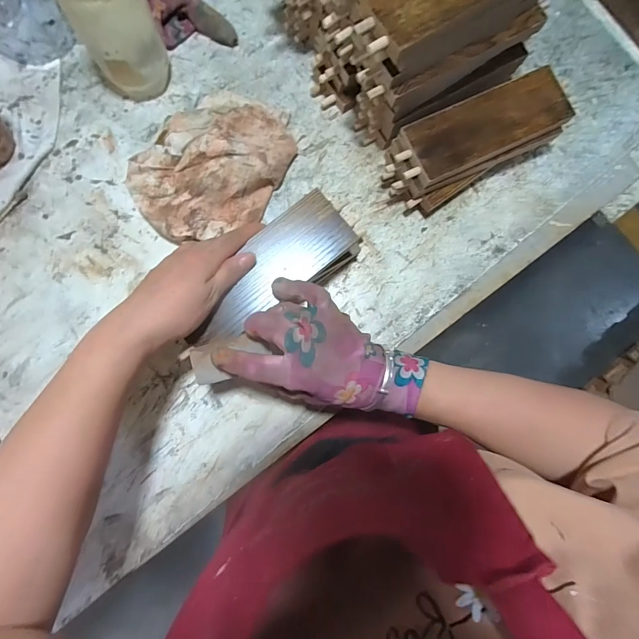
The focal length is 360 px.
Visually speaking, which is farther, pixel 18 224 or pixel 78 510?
pixel 18 224

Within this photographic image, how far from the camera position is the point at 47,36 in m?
0.407

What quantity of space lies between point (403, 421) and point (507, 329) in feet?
4.166

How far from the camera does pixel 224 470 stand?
38.8 centimetres

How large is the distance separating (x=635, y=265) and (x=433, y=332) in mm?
1669

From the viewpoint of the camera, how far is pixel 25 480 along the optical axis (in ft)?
0.680

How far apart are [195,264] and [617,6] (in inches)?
26.59

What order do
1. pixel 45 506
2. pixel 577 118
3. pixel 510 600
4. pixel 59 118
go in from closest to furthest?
pixel 510 600, pixel 45 506, pixel 59 118, pixel 577 118

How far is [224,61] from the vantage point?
16.95 inches

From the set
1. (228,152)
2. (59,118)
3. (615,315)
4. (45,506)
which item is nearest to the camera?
(45,506)

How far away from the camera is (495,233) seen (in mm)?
435

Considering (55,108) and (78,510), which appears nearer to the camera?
(78,510)

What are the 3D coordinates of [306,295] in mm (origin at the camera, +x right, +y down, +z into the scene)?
(-11, -20, 303)

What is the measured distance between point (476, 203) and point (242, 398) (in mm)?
362

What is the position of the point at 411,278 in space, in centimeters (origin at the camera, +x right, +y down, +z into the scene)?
(10.8, -4.9, 42.1)

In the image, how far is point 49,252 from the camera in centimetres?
39.9

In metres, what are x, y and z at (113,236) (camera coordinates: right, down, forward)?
(-0.233, -0.094, 0.403)

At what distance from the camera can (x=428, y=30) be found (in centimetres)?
30.2

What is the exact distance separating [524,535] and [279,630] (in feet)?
0.412

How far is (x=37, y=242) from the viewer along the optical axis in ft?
1.308

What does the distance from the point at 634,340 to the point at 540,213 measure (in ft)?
4.436

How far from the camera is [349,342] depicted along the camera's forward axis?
0.981ft
